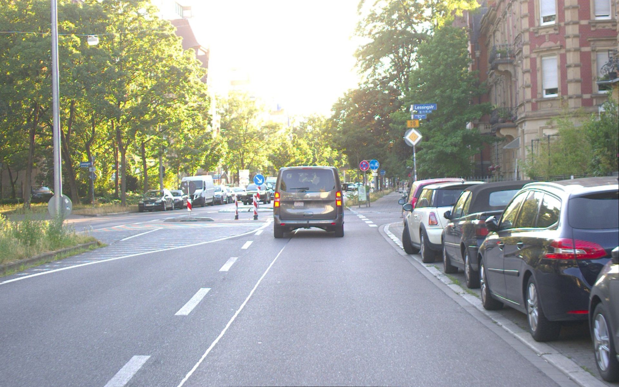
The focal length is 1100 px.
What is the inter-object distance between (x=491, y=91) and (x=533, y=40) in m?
12.8

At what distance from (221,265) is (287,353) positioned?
10.5 metres

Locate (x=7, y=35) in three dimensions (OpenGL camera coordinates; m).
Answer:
(-18.41, 9.40, -67.86)

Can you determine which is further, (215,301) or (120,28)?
(120,28)

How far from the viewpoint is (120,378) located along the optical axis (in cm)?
876

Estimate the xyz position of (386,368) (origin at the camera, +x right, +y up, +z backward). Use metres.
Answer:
(0.66, -1.47, -9.19)

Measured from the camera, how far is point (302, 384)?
27.6 feet

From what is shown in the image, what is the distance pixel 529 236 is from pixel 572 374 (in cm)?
235

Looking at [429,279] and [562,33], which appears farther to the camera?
[562,33]

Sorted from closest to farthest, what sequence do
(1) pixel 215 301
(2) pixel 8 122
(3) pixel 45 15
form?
(1) pixel 215 301 → (3) pixel 45 15 → (2) pixel 8 122

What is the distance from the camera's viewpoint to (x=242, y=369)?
9197 mm

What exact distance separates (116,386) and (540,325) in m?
3.97

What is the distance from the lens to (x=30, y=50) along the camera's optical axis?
61.4m

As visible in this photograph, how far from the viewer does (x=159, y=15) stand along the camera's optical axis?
70.8 meters

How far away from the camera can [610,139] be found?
26.1m

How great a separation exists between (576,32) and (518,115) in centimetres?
1165

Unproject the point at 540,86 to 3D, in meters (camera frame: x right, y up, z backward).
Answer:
(11.79, 5.14, -55.80)

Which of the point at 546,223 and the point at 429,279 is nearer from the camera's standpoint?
the point at 546,223

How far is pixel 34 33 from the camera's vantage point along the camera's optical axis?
6637cm

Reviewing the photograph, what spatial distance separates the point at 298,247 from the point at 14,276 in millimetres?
9043

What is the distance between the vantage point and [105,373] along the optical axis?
898 centimetres

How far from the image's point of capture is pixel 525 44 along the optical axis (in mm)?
59002

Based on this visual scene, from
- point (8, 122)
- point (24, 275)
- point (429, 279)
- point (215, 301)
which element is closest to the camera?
point (215, 301)
